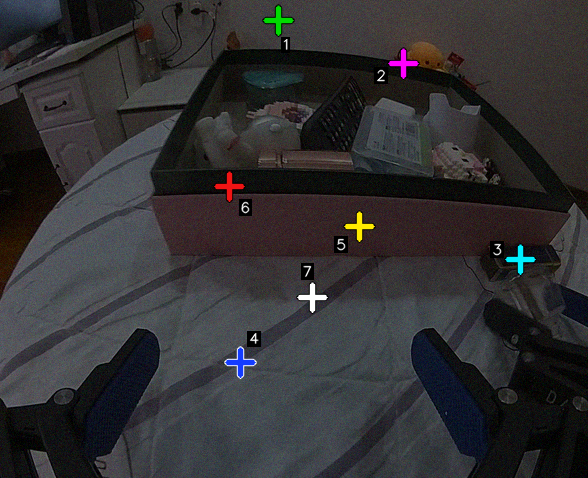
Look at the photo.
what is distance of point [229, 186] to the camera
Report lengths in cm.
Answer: 14.0 cm, roughly.
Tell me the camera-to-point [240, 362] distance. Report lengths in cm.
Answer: I'd estimate 13.2 cm.
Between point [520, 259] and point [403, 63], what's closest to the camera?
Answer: Point [520, 259] is closer.
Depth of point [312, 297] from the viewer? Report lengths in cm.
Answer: Roughly 15.9 cm.
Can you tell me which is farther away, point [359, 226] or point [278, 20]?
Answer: point [278, 20]
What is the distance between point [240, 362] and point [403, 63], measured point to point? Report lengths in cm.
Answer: About 34.8 cm apart.
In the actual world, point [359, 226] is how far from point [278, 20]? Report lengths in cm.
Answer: 127.4 cm
